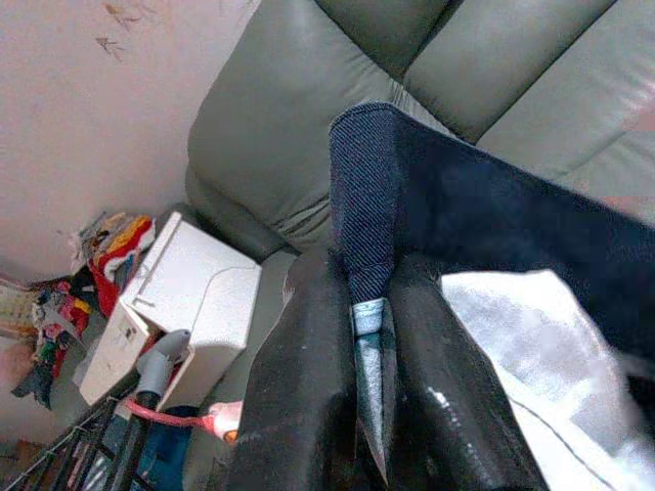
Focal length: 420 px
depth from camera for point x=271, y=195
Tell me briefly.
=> Around 41.1 in.
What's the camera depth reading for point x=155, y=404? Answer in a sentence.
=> It's 15.2 in away.
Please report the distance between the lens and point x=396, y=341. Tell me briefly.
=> 2.7 in from the camera.
